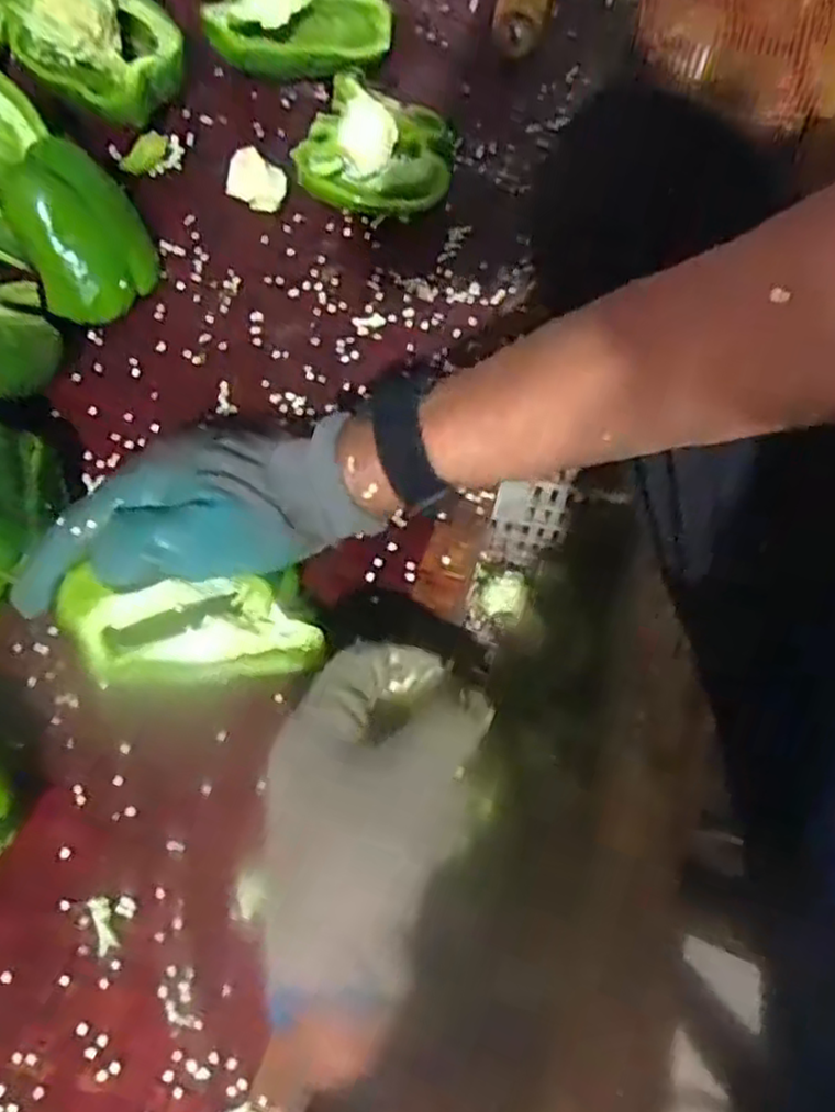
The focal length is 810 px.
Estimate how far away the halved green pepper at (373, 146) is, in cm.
46.7
